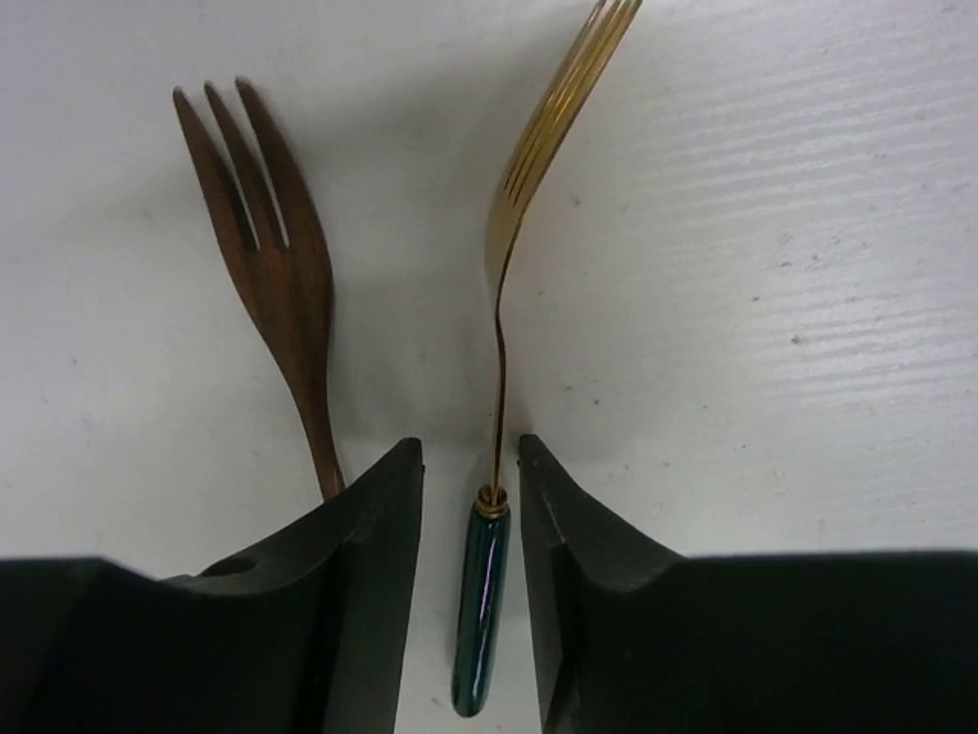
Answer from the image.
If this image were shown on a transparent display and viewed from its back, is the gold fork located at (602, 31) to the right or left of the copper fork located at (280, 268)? left
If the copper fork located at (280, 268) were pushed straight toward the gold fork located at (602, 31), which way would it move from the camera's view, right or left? right
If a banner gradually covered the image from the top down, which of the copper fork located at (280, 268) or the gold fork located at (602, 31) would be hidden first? the gold fork
